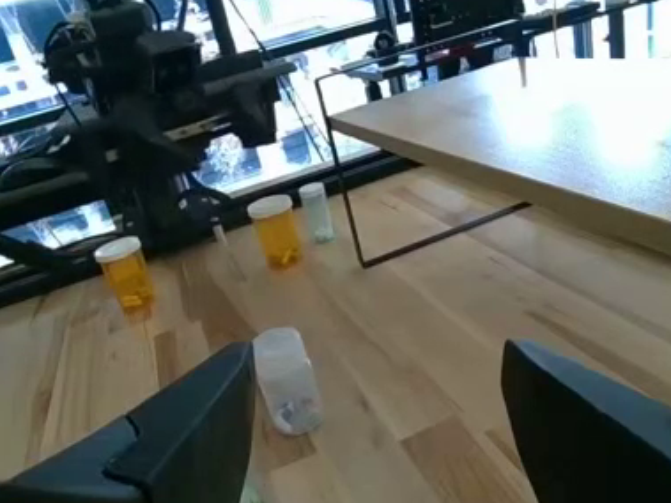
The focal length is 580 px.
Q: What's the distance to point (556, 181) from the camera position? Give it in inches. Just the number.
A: 9.2
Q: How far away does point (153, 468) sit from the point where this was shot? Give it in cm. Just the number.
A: 6.0
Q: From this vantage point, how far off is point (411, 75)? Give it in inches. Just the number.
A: 93.3
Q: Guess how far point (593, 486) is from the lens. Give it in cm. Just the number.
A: 7.6
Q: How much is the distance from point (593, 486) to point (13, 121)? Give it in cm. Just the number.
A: 343.0
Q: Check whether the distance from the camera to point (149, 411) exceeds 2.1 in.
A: Yes.
